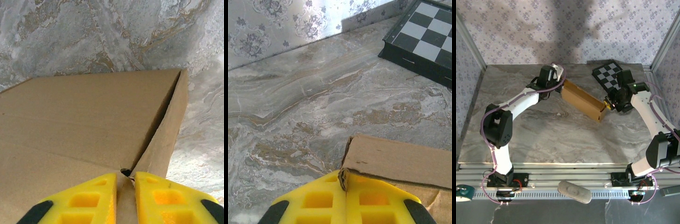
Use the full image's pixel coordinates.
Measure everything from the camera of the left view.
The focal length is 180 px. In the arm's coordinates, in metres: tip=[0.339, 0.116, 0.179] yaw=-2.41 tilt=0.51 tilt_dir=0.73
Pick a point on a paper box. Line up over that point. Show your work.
Paper box: at (83, 126)
Where the gripper would land: (128, 180)
Offset right in the picture ≈ -0.059 m
Offset up in the picture ≈ 0.000 m
Picture right, in the arm's axes = (cos(yaw), sin(yaw)) = (cos(-2.41), sin(-2.41)) = (-0.744, -0.668)
Picture up, in the arm's axes = (-sin(yaw), cos(yaw)) = (0.668, -0.744)
Move = offset right × picture right + offset up × picture up = -0.059 × (-0.744, -0.668) + 0.000 × (0.668, -0.744) = (0.044, 0.039) m
Goal = tip + move = (0.339, 0.116) + (0.044, 0.039) = (0.383, 0.155) m
Length of the move = √(0.044² + 0.039²) = 0.059 m
Lined up before the move (within 0.02 m)? 0.059 ≥ 0.02, so no
